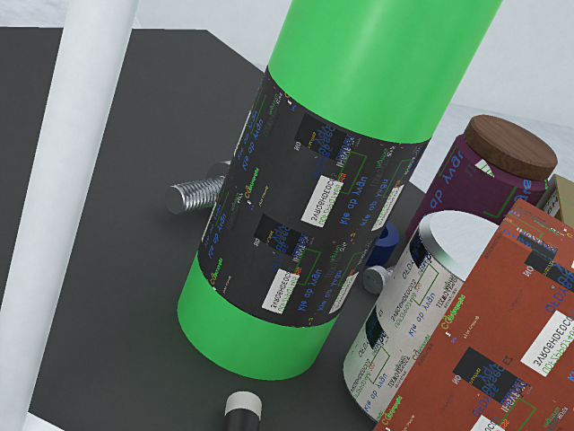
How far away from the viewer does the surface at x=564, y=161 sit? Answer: Estimated at 359.6 cm.
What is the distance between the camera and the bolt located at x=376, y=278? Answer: Its depth is about 51.6 cm.
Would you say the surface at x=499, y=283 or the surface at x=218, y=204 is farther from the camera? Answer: I'd go with the surface at x=218, y=204.
